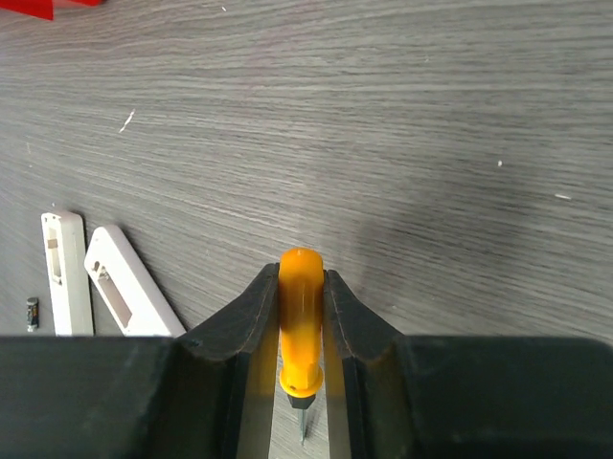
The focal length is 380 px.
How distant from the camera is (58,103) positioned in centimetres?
31.2

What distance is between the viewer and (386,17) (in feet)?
0.46

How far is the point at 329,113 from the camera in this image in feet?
0.53

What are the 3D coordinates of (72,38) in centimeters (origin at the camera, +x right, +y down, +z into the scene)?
(-17.9, -14.5, 28.2)

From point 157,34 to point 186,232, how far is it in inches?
4.73

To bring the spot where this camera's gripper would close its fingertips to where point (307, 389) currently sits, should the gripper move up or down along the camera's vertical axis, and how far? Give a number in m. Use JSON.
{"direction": "down", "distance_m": 0.050}

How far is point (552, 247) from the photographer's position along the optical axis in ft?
0.40

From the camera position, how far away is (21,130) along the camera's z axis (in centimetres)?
36.9

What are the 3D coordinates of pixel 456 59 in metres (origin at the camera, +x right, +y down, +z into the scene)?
(0.052, -0.059, 0.130)

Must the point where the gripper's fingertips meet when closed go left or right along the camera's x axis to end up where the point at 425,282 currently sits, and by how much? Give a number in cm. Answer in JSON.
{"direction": "right", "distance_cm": 5.0}

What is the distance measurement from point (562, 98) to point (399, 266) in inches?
3.15

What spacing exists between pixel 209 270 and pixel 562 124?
189mm

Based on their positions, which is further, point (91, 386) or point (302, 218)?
point (302, 218)

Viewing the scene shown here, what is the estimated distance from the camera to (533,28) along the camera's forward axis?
0.12 m

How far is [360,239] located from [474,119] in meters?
0.07

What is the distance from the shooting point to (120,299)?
274 mm

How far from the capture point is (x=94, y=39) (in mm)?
264

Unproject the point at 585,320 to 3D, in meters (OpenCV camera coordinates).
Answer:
(0.090, 0.030, 0.120)

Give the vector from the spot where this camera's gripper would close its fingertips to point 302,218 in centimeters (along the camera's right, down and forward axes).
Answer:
(0.0, -2.3, 3.1)

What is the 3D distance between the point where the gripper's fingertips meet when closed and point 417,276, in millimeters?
47

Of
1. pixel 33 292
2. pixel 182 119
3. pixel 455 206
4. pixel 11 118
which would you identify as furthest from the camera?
pixel 33 292

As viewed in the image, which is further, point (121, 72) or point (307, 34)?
point (121, 72)

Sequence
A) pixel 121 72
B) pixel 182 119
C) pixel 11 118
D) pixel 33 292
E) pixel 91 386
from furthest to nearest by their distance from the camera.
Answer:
pixel 33 292 > pixel 11 118 > pixel 121 72 > pixel 182 119 > pixel 91 386

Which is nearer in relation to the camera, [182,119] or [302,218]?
[302,218]

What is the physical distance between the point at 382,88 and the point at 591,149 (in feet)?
0.24

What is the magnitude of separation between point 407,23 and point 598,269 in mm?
106

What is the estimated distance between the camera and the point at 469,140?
132 millimetres
